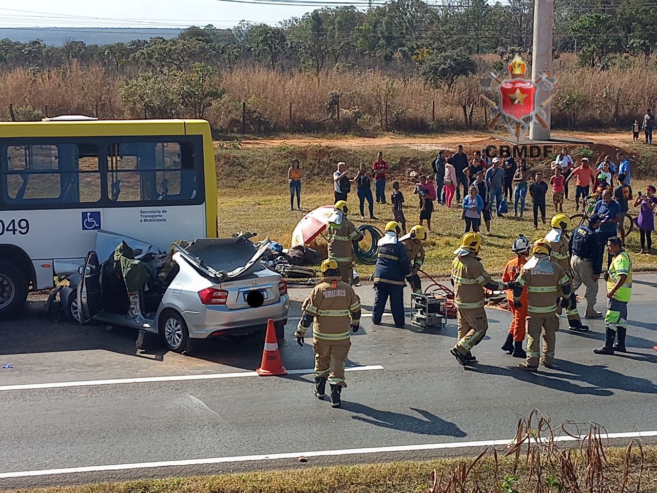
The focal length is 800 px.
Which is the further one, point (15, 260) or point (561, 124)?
point (561, 124)

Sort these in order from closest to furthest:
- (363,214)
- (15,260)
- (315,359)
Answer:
(315,359), (15,260), (363,214)

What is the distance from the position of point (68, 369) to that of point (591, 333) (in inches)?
298

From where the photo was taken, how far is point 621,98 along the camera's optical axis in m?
41.2

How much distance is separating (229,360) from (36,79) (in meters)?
31.2

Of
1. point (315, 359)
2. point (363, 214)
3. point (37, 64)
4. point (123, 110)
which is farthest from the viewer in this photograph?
point (37, 64)

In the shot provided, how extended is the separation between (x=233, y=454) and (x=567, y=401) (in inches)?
157

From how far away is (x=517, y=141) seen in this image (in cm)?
3422

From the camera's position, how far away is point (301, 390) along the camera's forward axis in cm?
958

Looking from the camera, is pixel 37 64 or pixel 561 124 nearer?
pixel 561 124

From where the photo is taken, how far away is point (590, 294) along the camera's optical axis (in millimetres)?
12977

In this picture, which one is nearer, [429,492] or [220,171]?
[429,492]

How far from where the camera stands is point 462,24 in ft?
245

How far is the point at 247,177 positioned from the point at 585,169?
12787 millimetres

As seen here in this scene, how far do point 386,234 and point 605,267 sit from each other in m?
6.28

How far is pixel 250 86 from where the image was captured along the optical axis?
40.9 m

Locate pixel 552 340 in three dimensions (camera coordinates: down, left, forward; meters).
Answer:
(1.21, -2.88, 10.36)

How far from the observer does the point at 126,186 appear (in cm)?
1284

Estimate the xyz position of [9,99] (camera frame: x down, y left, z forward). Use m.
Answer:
(-6.62, 14.36, 36.22)

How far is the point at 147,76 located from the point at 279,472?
33.5 metres

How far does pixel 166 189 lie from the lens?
510 inches

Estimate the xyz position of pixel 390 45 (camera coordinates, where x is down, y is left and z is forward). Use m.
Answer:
(-17.80, -5.48, 71.25)

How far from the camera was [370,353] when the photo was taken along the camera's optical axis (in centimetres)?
1114
